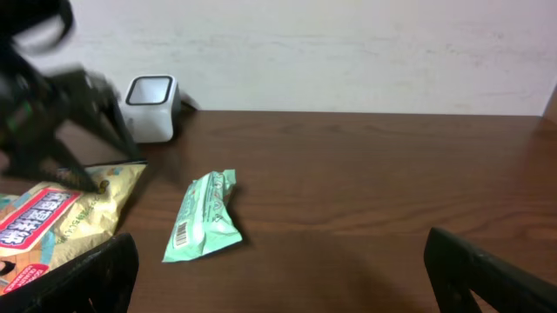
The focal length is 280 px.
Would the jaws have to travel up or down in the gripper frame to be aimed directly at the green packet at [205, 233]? Down.
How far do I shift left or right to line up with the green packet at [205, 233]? Left by 70 mm.
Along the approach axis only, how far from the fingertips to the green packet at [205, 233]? 149 mm.
